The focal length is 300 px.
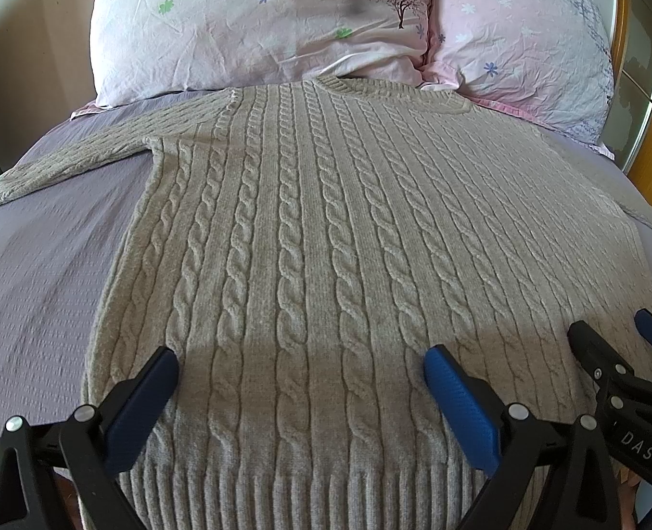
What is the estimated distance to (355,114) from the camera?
0.889ft

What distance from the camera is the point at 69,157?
0.719 ft

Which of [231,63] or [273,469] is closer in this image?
[273,469]

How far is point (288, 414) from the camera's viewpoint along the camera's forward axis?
9.6 centimetres

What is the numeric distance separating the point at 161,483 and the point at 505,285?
0.18 meters

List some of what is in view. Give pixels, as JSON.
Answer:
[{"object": "grey cable-knit sweater", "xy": [304, 244]}, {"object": "lilac bedsheet", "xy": [30, 273]}]

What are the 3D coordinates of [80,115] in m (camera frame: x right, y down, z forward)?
(-0.409, -0.261, 0.321)

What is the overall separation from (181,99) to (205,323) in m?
0.34

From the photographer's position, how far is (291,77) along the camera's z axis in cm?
34.1

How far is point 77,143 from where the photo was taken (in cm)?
24.4

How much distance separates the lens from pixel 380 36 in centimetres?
30.9

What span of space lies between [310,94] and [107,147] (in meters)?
0.23

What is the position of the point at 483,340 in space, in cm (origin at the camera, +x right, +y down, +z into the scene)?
(7.3, 3.4, 11.9)

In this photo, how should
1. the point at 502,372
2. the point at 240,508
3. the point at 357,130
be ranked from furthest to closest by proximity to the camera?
the point at 357,130, the point at 502,372, the point at 240,508

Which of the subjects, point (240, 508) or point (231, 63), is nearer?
point (240, 508)

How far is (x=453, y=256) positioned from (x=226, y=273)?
118mm

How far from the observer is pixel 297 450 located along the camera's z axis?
8.8cm

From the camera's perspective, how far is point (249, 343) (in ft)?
0.37
